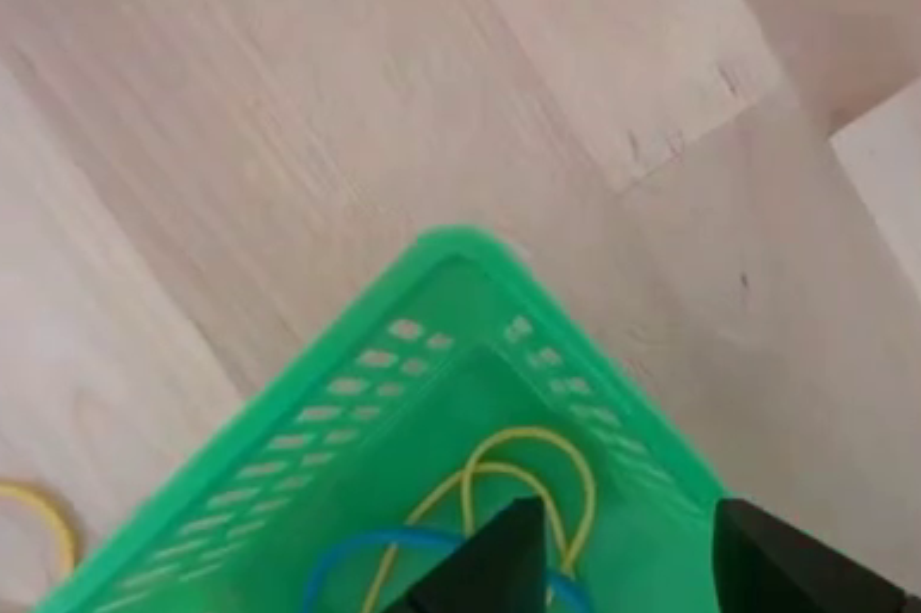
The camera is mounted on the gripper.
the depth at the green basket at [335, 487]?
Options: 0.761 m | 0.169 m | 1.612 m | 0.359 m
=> 0.169 m
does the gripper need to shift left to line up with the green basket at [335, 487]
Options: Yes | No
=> Yes
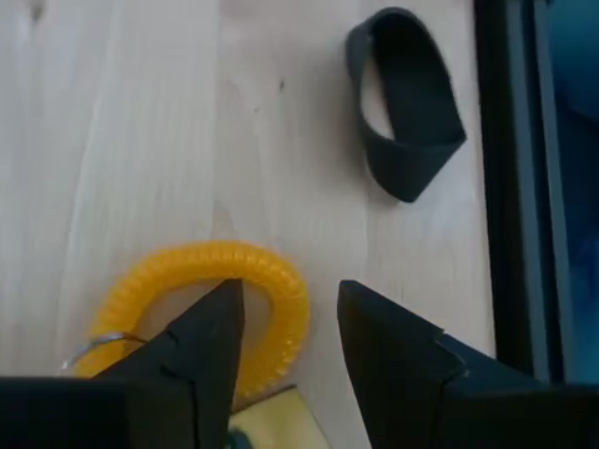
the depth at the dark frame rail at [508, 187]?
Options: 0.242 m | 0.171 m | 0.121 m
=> 0.121 m
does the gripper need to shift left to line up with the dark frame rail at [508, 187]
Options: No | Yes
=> No
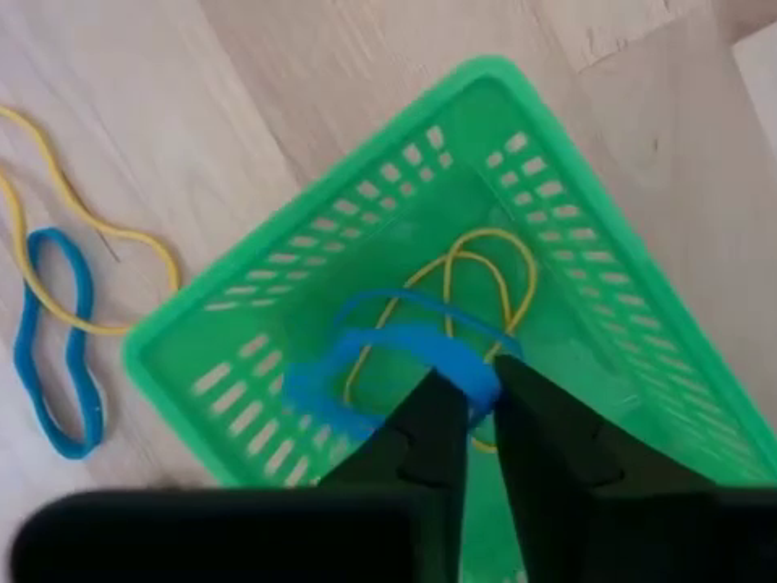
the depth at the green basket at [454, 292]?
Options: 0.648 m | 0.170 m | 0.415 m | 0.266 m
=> 0.170 m
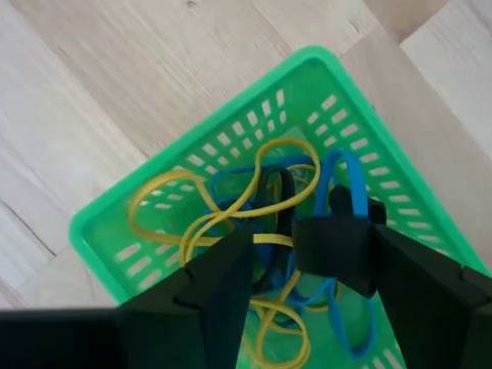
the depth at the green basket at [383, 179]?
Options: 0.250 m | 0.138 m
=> 0.138 m
